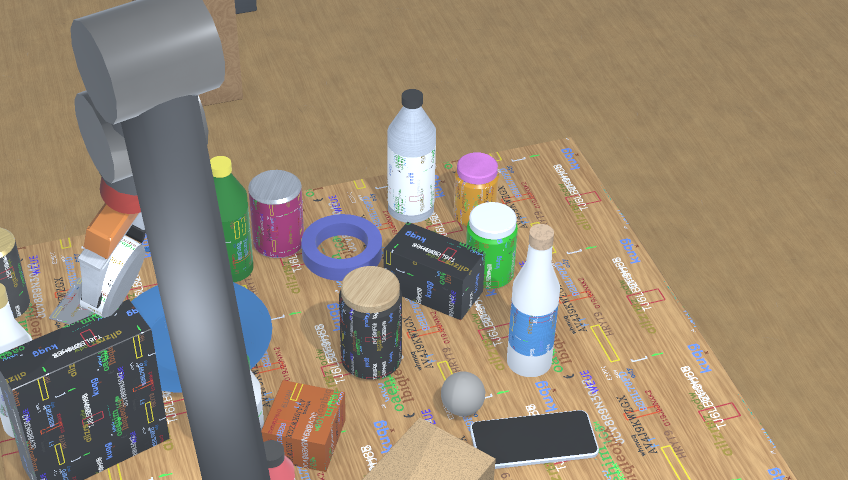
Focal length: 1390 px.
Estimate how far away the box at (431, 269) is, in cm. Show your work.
Physical size ≈ 14.9 cm
Edges: (383, 250), (482, 289)
Apparent size = √((482 − 383)² + (289 − 250)²) = 106 px
Distance = focal length × physical size / apparent size = 1390 × 14.9 / 106 = 195.4 cm
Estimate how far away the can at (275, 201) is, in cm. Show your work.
Physical size ≈ 12.5 cm
Edges: (273, 170), (279, 257)
Apparent size = √((279 − 273)² + (257 − 170)²) = 87 px
Distance = focal length × physical size / apparent size = 1390 × 12.5 / 87 = 199.7 cm
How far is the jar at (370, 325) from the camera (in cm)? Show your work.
Physical size ≈ 15.0 cm
Edges: (370, 266), (370, 378)
Apparent size = 378 − 266 = 112 px
Distance = focal length × physical size / apparent size = 1390 × 15.0 / 112 = 186.2 cm
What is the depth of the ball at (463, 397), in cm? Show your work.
Physical size ≈ 5.5 cm
Edges: (463, 371), (463, 415)
Apparent size = 415 − 371 = 44 px
Distance = focal length × physical size / apparent size = 1390 × 5.5 / 44 = 173.8 cm
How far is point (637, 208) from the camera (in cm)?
324.6
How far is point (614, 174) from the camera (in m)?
3.34
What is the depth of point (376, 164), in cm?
335.0
